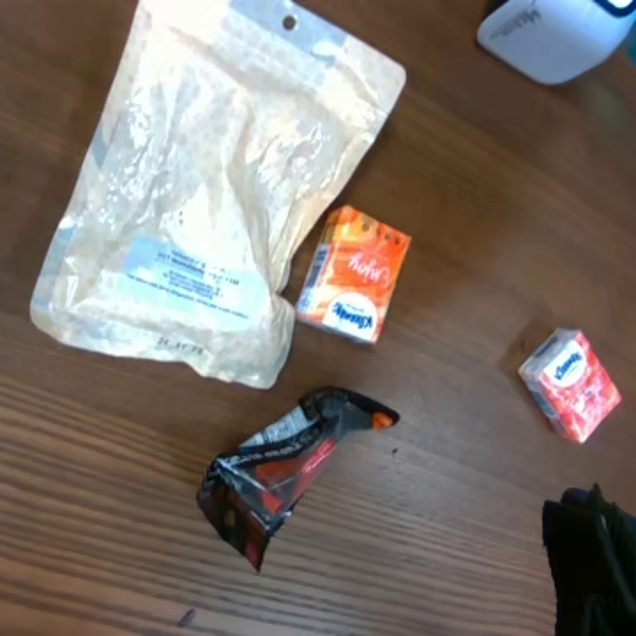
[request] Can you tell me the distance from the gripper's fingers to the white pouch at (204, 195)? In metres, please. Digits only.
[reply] 0.243
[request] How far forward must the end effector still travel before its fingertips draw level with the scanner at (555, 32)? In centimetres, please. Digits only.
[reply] 36.0
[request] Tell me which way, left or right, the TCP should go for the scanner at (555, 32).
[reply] right
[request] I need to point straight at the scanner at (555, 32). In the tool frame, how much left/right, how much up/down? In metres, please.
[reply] right 0.195 and up 0.077
